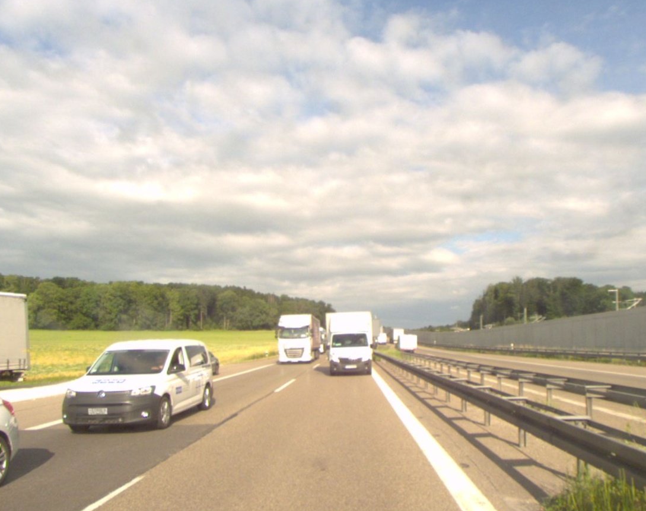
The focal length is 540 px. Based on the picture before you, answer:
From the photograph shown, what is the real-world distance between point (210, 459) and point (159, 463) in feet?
2.37

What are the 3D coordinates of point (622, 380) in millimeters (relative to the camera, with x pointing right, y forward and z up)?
(12722, 21687, -5224)

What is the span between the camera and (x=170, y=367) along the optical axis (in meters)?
11.0

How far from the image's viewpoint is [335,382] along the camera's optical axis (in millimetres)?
21787

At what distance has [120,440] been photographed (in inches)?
383

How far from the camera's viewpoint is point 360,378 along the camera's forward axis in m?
23.7

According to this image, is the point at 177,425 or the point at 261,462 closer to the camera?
the point at 261,462

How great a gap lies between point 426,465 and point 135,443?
5305 millimetres

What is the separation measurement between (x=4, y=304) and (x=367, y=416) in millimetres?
17649

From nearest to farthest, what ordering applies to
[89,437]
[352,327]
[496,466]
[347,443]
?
[496,466] → [347,443] → [89,437] → [352,327]

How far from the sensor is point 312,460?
7.39m

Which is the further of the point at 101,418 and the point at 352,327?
the point at 352,327

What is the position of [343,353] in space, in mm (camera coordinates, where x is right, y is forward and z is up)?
(1002, 24926, -4613)

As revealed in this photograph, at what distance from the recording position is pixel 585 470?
419 centimetres

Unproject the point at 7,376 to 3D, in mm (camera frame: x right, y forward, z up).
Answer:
(-13004, 22480, -5062)

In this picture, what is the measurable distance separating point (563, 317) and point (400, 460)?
58.0m

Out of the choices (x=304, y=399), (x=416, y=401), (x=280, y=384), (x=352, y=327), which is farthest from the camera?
(x=352, y=327)

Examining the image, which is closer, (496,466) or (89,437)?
(496,466)

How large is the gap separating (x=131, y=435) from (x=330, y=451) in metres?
4.50

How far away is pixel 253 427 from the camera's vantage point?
420 inches

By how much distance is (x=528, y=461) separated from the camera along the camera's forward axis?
6.81 m

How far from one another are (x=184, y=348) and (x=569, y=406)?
9454 mm

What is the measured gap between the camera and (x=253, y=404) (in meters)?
14.8
